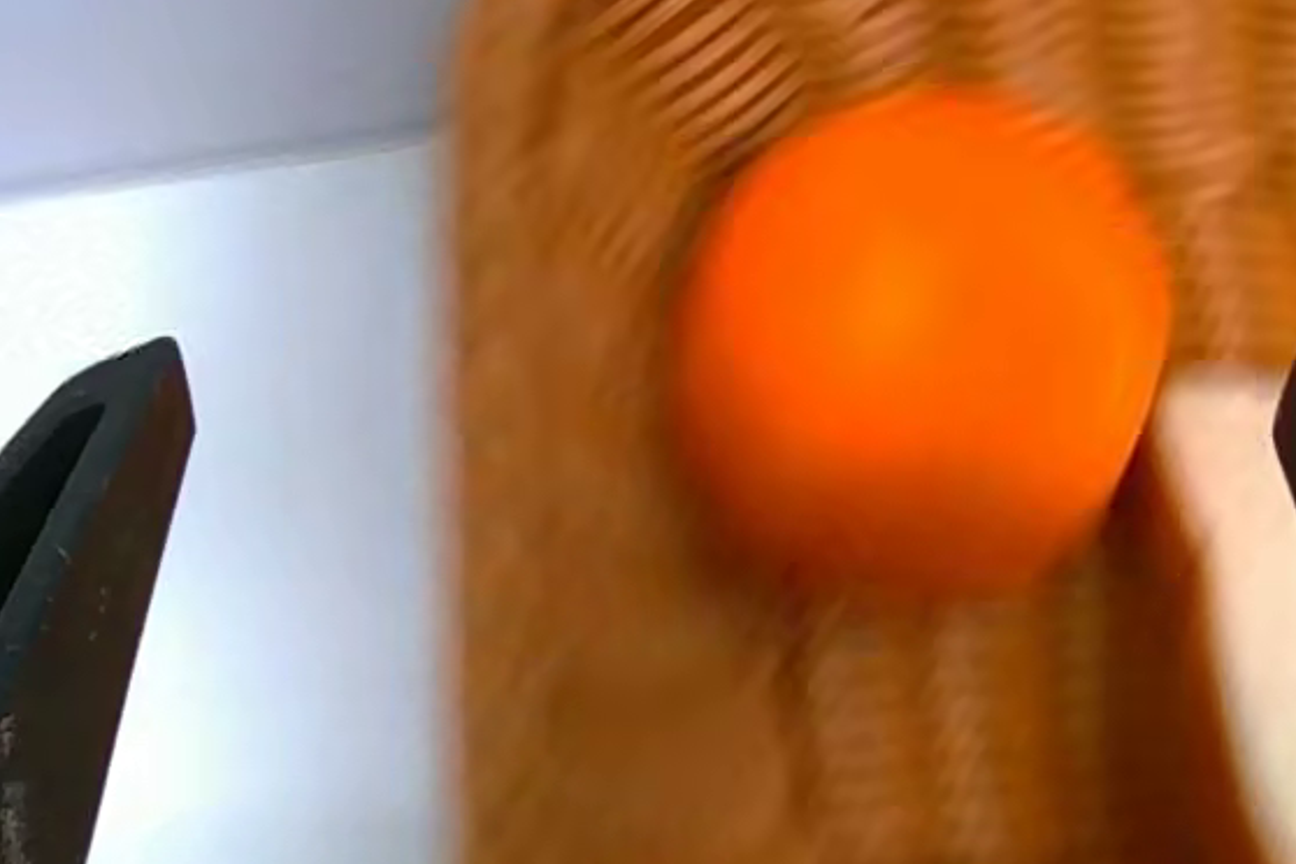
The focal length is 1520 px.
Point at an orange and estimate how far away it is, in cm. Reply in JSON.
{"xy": [923, 335], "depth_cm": 20.7}
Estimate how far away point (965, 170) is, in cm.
21.4
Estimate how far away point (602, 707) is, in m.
0.217
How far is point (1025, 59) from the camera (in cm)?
25.8
